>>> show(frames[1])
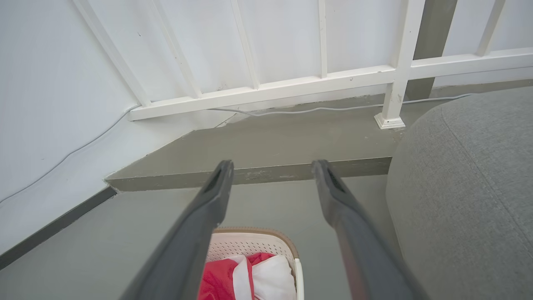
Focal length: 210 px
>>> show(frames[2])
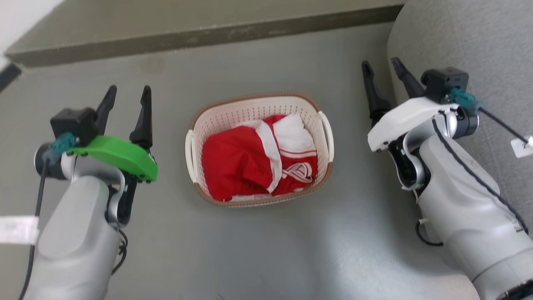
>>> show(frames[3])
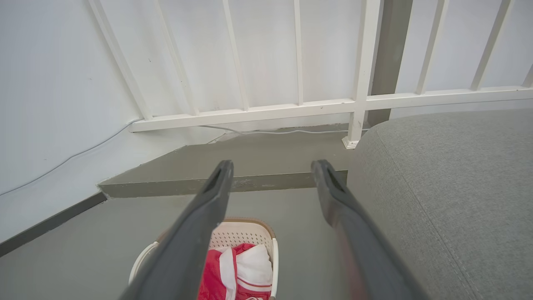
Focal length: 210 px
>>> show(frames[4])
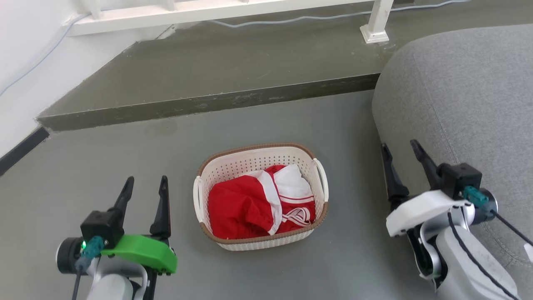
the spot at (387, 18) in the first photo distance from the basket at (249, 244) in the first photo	0.80 m
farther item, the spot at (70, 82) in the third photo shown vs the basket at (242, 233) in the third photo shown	the spot at (70, 82) in the third photo shown
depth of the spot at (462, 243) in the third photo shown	0.21 m
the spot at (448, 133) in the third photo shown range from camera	0.33 m
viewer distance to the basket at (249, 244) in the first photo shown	0.43 m
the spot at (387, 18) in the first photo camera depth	0.66 m
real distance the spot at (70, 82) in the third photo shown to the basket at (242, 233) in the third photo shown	0.71 m
